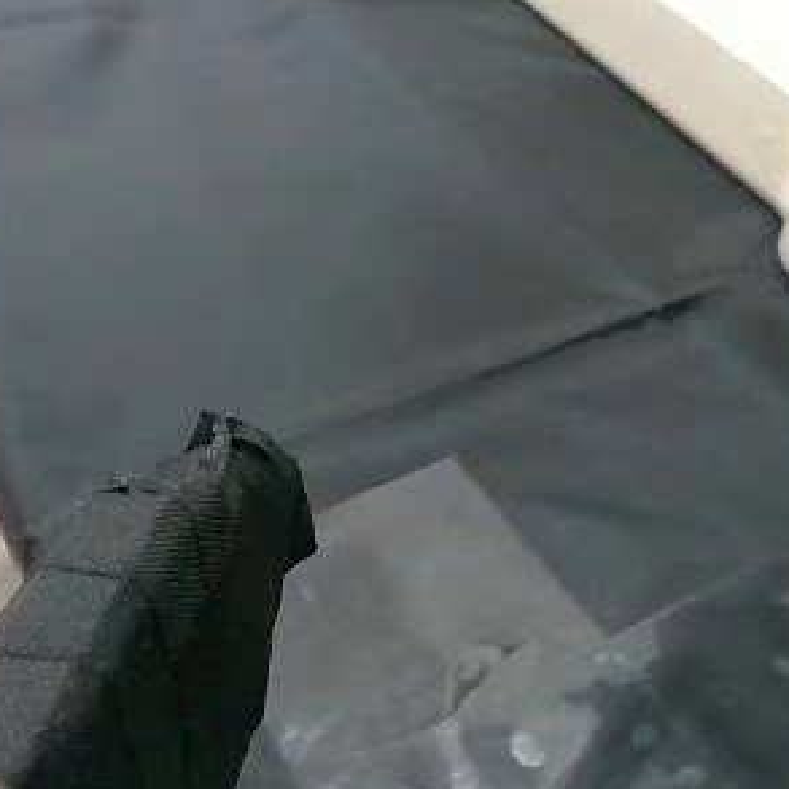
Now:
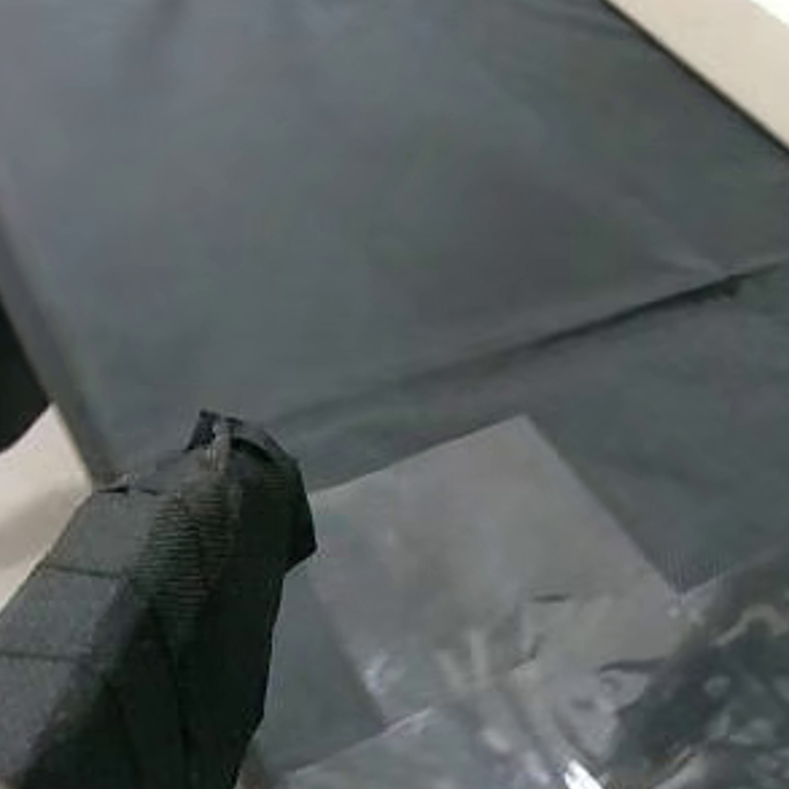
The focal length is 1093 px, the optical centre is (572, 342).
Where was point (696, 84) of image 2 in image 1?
[639, 105]
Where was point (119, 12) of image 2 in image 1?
[49, 54]
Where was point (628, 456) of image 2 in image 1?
[559, 496]
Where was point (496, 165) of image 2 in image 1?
[432, 197]
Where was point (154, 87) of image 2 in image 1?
[83, 131]
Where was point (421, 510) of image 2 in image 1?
[343, 562]
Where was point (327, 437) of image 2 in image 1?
hidden
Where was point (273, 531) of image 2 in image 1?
on the gripper
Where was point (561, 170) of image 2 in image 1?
[498, 200]
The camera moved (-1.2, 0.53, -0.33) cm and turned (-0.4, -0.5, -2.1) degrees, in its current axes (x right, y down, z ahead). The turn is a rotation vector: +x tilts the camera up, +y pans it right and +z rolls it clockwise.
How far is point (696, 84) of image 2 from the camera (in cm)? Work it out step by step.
In image 1: (639, 105)
Lens distortion: small
With the camera's turn undone = (639, 105) rotated by (0.4, 0.5, 2.1) degrees = (657, 100)
Shift in x = 657 - 696 = -39 px
Pixels from centre = 657 - 572 = 85 px
Depth = (focal length × move right - pixels from centre × move ahead) / shift = (1093 × (-1.2) - 85 × (-0.33)) / (-39) = (-1311.6 - (-28.05)) / (-39) = -1283.55 / (-39) = 32.9 cm
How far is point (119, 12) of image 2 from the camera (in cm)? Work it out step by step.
In image 1: (49, 54)
Lens distortion: small
With the camera's turn undone = (49, 54) rotated by (0.4, 0.5, 2.1) degrees = (71, 28)
Shift in x = 71 - 119 = -48 px
Pixels from centre = 71 - 572 = -501 px
Depth = (focal length × move right - pixels from centre × move ahead) / shift = (1093 × (-1.2) - (-501) × (-0.33)) / (-48) = (-1311.6 - 165.33) / (-48) = -1476.93 / (-48) = 30.8 cm
